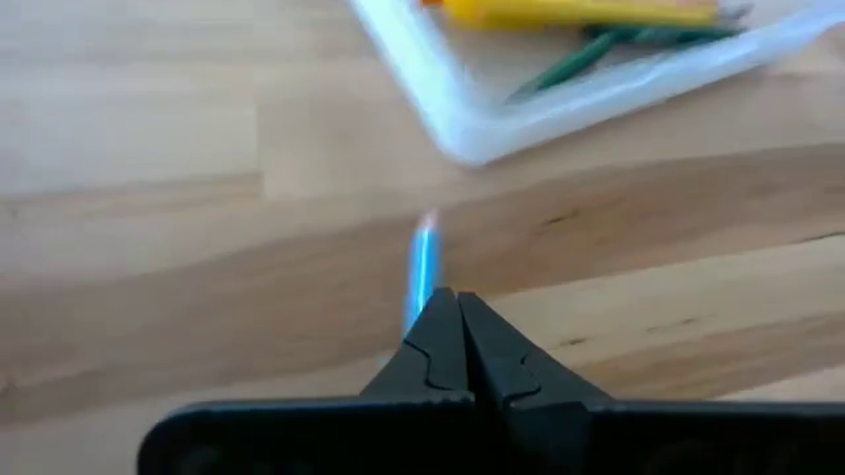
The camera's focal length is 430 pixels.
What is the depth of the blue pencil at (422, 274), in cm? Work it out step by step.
Actual span ≈ 1.0 cm
Edge pixels: (408, 273), (441, 276)
Apparent span = √((441 - 408)² + (276 - 273)²) = 33 px
Distance from the camera = focal length · actual span / apparent span = 430 · 1.0 / 33 = 13.0 cm
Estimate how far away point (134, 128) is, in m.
0.143
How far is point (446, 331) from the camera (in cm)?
8.1
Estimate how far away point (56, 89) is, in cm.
14.6
